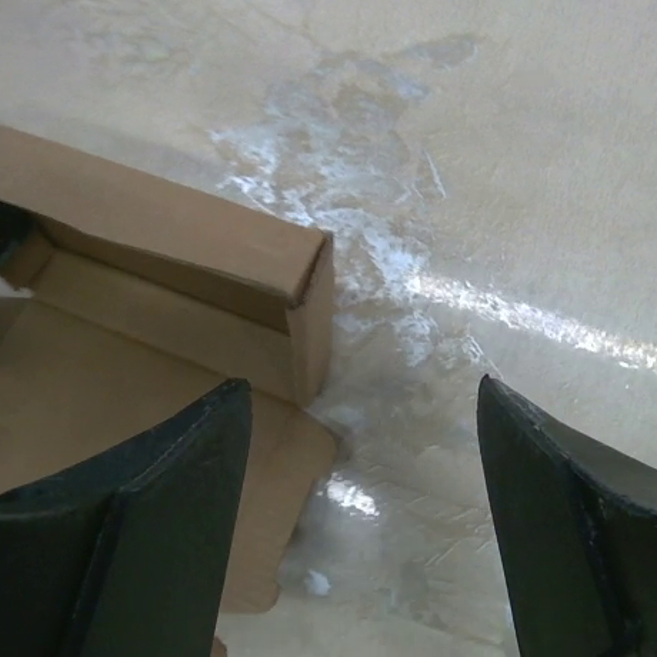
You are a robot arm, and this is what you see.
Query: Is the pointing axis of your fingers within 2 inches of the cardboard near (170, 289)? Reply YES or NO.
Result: NO
